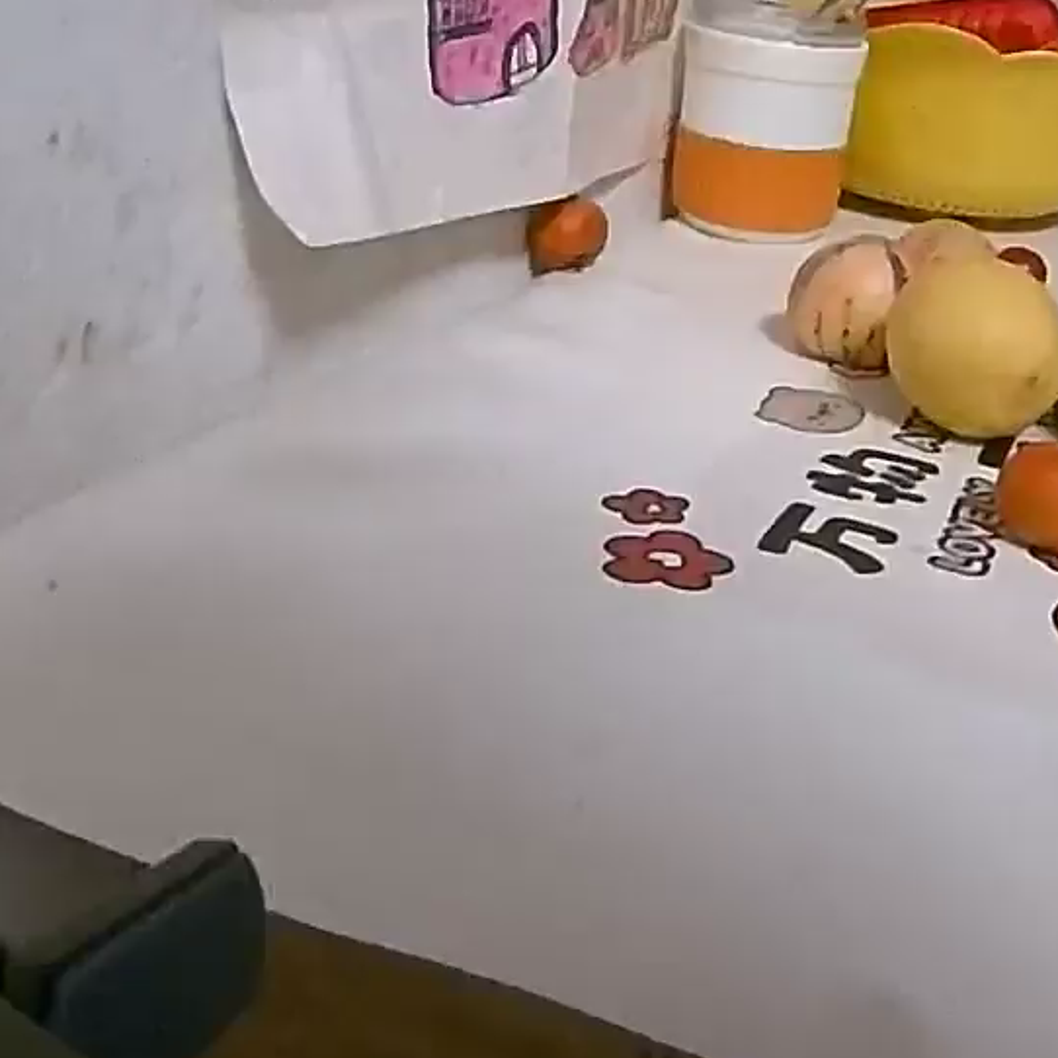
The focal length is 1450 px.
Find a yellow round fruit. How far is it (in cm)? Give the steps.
Location: (978, 344)
Edges: (933, 422), (1024, 271)
Size in the image = sqrt((1024 - 933)**2 + (422 - 271)**2) = 176 px
Actual size ~ 5.3 cm
Depth = focal length * actual size / size in the image = 1450 * 5.3 / 176 = 43.7 cm
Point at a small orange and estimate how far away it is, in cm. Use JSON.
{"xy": [1055, 494], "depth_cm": 36.1}
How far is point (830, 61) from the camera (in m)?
0.608
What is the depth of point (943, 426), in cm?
43.4
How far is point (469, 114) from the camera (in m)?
0.459
